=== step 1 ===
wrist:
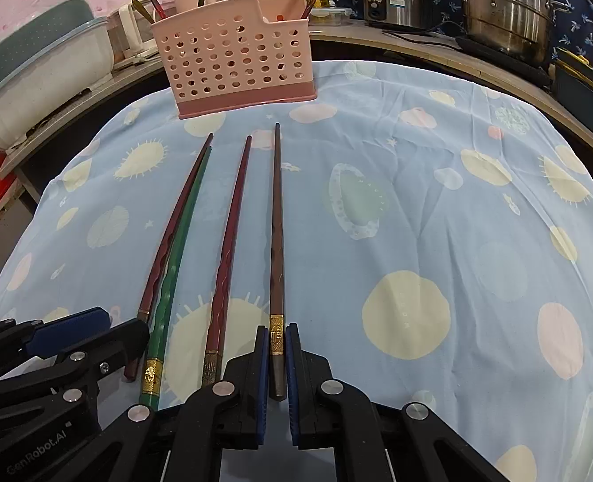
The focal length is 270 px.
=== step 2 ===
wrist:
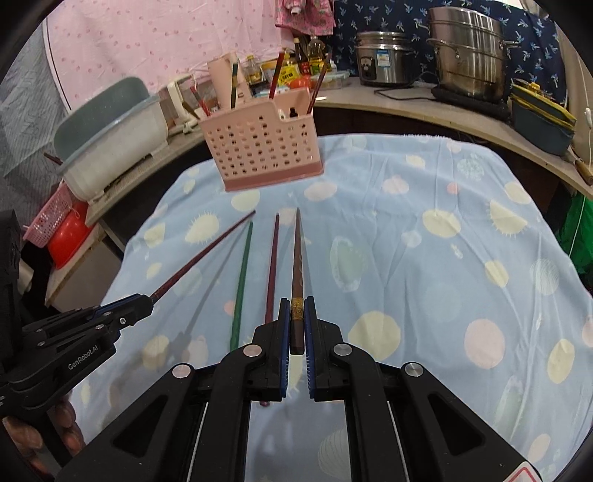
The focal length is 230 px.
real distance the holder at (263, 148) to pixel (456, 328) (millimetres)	355
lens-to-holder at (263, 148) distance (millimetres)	342
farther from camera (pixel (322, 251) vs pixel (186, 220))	pixel (186, 220)
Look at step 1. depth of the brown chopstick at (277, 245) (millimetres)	158
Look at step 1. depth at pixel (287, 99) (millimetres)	306
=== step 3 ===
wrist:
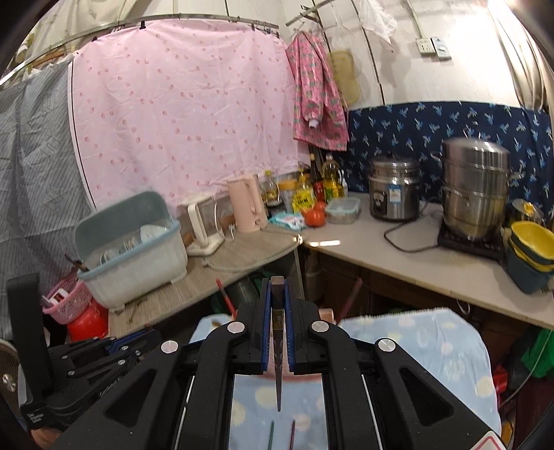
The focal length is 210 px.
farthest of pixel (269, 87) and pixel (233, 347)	pixel (269, 87)
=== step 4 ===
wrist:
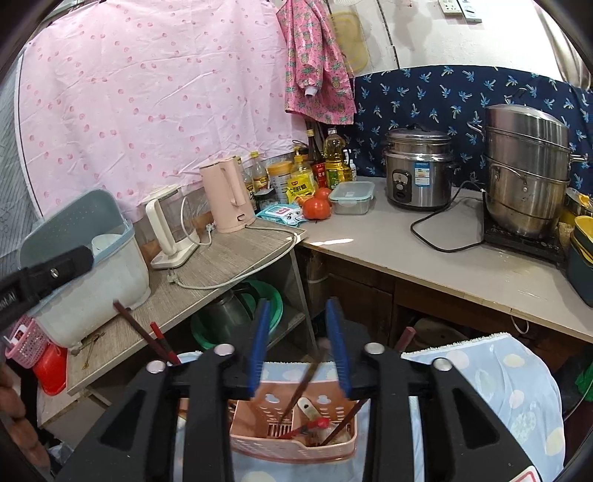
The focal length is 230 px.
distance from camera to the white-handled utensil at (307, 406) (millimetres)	210
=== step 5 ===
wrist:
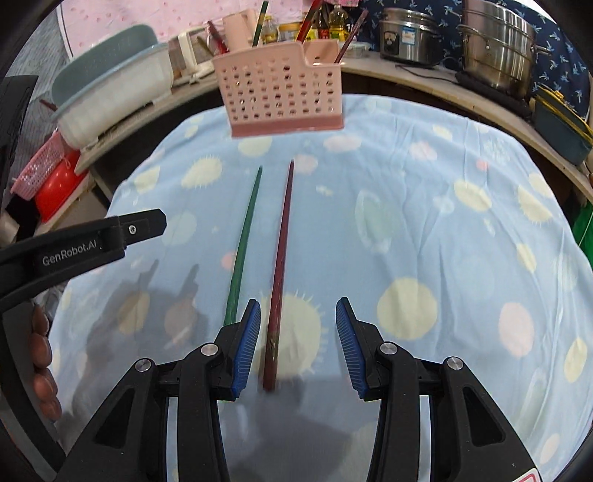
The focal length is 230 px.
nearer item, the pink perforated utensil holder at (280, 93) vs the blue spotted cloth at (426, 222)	blue spotted cloth
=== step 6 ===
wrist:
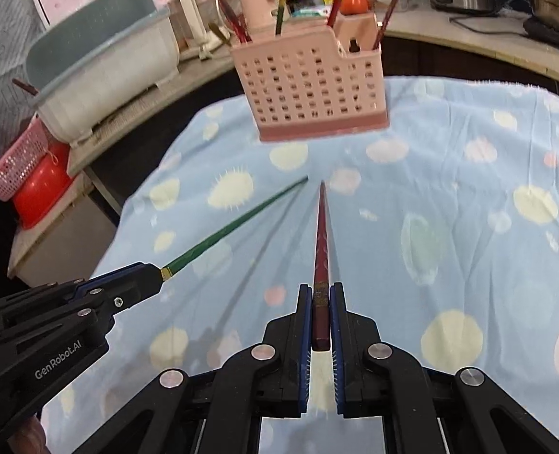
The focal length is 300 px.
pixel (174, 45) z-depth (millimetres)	612
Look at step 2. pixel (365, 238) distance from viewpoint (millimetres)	255
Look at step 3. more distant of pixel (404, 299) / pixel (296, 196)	pixel (296, 196)
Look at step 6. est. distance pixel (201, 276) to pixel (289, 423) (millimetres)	166
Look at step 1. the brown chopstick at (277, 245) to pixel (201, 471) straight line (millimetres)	127
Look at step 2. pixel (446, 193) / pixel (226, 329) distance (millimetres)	324
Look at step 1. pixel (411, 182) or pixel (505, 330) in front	pixel (505, 330)
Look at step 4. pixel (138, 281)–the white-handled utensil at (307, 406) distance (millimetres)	486
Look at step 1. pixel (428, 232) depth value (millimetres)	155
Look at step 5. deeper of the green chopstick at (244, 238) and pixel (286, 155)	pixel (286, 155)
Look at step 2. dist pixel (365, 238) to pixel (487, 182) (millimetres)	241
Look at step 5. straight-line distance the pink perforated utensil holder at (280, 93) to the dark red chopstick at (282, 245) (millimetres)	235
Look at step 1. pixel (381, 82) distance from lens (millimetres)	307
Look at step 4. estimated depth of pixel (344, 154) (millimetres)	891
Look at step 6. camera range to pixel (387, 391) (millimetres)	61
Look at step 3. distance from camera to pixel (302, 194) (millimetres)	1031
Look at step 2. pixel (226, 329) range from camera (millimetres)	217
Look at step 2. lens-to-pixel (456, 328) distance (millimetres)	159
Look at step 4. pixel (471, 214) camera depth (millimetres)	609
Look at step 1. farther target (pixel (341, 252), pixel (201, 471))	pixel (341, 252)
